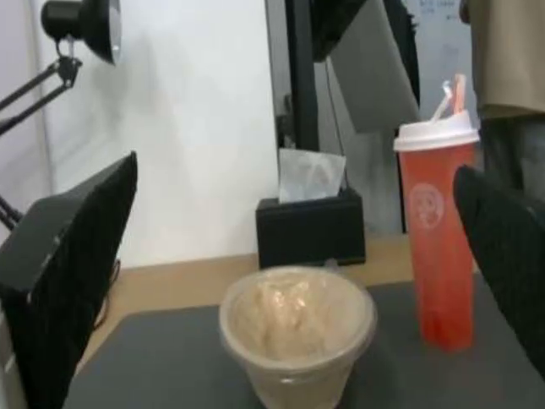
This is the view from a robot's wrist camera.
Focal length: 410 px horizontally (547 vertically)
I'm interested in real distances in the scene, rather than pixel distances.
The direct distance between pixel (411, 346) and pixel (496, 389) works out to 10.4 centimetres.
In this photo, of pixel (204, 219) and pixel (415, 338), the more distant one is pixel (204, 219).
The segment joining pixel (122, 117) and pixel (415, 338) has a length of 72.4 centimetres.
Pixel (204, 219) and pixel (364, 374) are 56.7 centimetres apart.
The z-distance from the camera to pixel (194, 22) is 90.2 centimetres.
The camera sees pixel (411, 346) at a depth of 47.7 centimetres.
Seen from the camera, pixel (496, 389) lies at a depth of 38.5 centimetres.
Between pixel (364, 374) and pixel (122, 117), the one that comes first in depth is pixel (364, 374).
